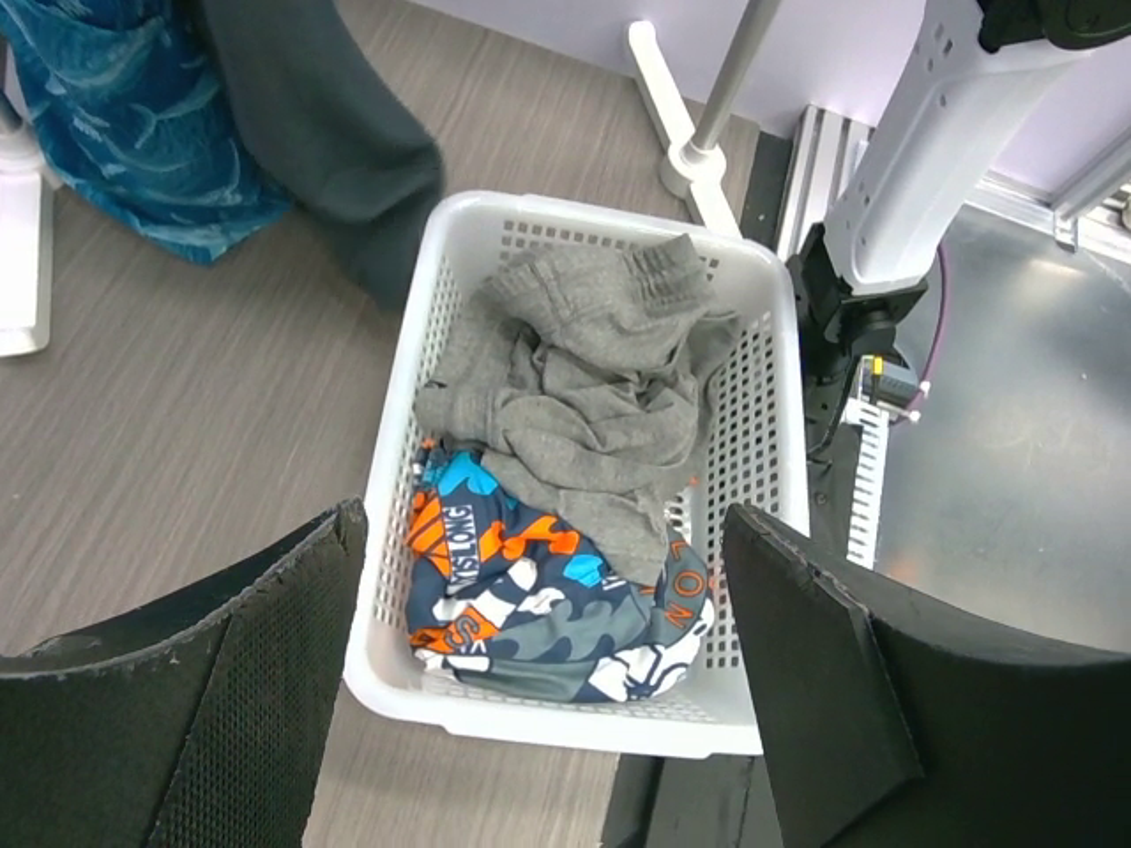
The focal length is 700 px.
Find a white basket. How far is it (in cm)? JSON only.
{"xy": [755, 467], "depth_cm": 47.8}
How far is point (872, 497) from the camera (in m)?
0.563
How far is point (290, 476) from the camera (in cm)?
49.5
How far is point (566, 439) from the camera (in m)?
0.450
